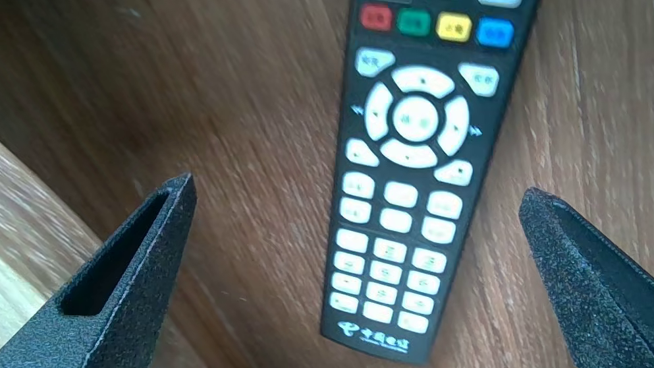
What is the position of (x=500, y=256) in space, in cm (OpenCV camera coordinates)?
(7.1, 3.0, 17.4)

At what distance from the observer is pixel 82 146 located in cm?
18.9

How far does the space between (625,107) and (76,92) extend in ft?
0.691

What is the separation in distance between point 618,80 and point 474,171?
51mm

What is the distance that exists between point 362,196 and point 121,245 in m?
0.088

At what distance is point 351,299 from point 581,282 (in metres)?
0.105

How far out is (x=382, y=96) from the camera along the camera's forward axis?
0.136 m

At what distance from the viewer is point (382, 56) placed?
130mm

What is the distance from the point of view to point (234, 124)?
179 millimetres

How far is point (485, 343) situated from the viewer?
0.199 metres

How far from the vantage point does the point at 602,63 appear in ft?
0.432

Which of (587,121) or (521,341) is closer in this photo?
(587,121)

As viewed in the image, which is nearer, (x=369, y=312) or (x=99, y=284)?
(x=99, y=284)

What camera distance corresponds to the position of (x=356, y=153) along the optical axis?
14.8 cm

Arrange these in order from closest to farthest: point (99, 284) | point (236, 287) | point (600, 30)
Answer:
point (99, 284) < point (600, 30) < point (236, 287)

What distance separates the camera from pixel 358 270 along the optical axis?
6.71 inches

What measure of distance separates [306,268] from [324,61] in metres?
0.100

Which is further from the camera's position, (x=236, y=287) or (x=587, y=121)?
(x=236, y=287)

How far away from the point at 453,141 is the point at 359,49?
4.0 centimetres

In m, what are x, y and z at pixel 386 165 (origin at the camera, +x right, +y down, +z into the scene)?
(0.020, -0.006, 0.146)

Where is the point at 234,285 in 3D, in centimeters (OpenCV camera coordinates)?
(-5.0, 5.5, 22.7)

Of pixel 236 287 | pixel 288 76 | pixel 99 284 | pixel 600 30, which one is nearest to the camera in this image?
pixel 99 284

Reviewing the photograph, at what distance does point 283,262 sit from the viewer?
8.25 inches
